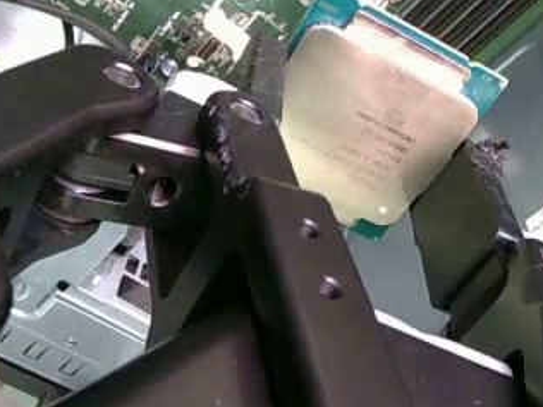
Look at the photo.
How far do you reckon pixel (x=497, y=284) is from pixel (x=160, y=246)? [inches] 2.3 inches.
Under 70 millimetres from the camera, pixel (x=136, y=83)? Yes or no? No.
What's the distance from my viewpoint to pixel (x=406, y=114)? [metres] 0.142 metres.
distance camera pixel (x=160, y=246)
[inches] 4.4 inches.
